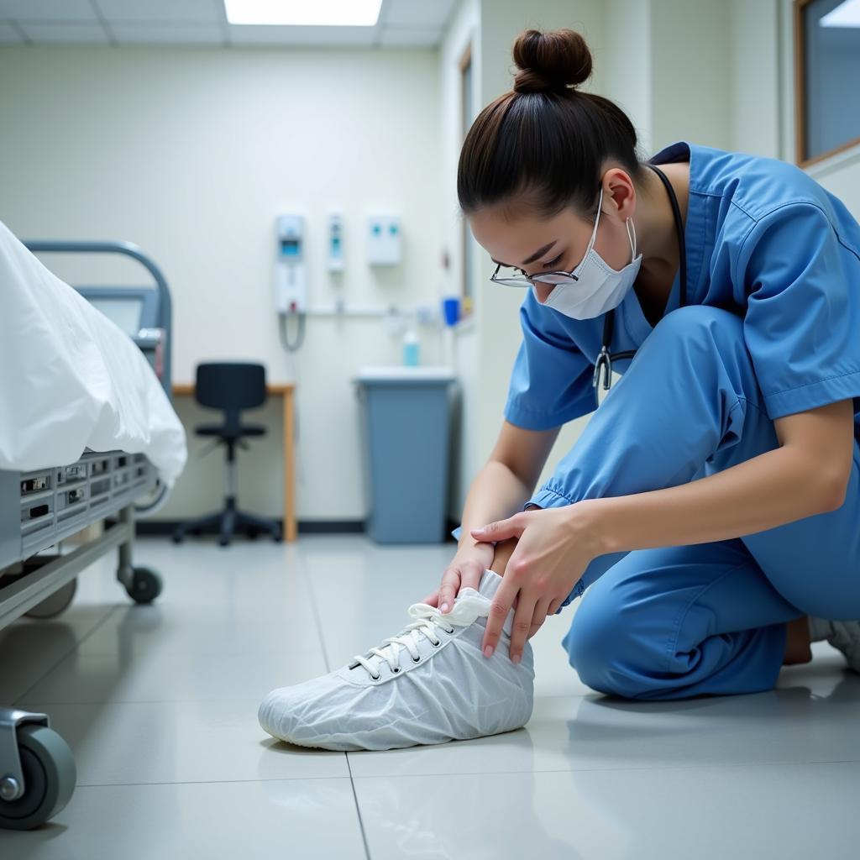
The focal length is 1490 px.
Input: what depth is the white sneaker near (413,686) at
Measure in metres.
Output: 1.502 metres
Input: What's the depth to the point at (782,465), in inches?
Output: 56.7 inches
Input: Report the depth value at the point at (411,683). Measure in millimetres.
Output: 1502 millimetres
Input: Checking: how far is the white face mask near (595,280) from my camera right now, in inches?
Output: 59.9 inches
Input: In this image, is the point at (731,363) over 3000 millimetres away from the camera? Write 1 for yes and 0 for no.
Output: 0
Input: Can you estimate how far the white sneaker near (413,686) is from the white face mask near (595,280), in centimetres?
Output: 45.2 centimetres
